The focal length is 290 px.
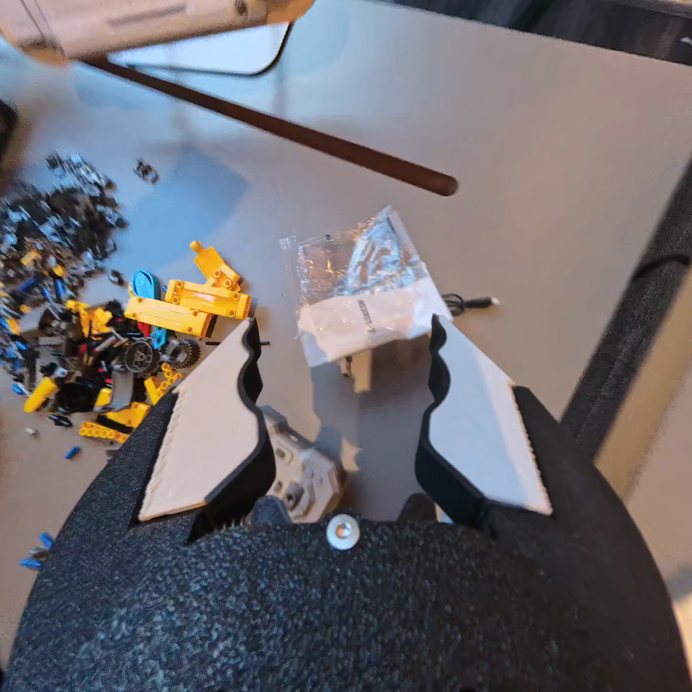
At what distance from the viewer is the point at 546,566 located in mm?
51

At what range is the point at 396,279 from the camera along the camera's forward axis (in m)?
0.228

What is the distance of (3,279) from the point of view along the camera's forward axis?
1.071ft

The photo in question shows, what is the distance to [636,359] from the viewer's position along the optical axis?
0.710ft

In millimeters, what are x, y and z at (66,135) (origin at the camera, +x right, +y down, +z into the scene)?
(-350, -264, 364)

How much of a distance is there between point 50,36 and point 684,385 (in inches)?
21.94

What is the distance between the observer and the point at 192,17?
24.8 centimetres

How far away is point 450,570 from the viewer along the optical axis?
4.7 centimetres

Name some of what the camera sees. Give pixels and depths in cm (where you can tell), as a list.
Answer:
- clear plastic bag [359, 284]
- dark rod [299, 134]: 30.2 cm

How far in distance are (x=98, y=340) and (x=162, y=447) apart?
0.313 metres

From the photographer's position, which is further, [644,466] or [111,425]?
[111,425]

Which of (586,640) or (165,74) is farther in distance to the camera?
(165,74)

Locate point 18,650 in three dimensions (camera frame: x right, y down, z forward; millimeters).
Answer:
(-47, 44, 42)

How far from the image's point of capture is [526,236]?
244 millimetres

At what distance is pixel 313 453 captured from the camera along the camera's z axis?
8.65 inches

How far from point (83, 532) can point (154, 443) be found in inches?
0.80

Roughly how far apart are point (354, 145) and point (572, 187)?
0.199 metres

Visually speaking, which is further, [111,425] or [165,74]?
[165,74]
